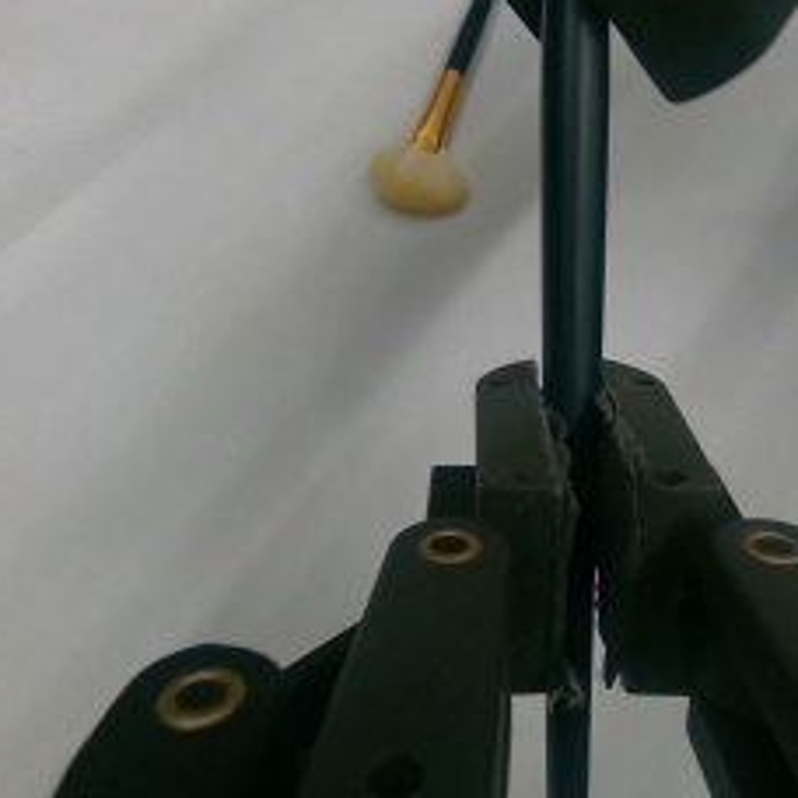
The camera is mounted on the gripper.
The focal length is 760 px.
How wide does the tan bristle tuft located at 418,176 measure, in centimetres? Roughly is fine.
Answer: approximately 2 centimetres
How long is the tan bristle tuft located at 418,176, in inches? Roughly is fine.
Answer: approximately 1 inch
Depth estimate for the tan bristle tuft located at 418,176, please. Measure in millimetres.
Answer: approximately 221 millimetres
